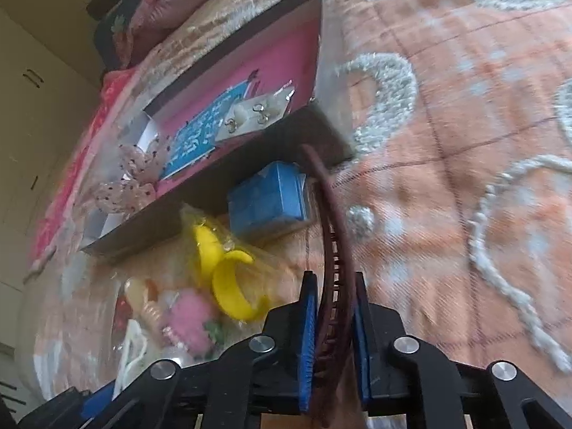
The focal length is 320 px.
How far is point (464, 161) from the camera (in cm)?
13.1
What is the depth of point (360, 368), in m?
0.075
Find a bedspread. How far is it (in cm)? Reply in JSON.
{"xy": [545, 189], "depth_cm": 10.7}
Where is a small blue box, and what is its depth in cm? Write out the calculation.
Pixel: (266, 205)
Edges: (264, 167), (270, 237)
Span in the image = sqrt((270 - 264)^2 + (237 - 167)^2) = 70 px
Physical span: about 3.5 cm
Distance from the camera = focal length * physical span / span in the image = 320 * 3.5 / 70 = 16.0 cm
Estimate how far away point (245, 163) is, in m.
0.160
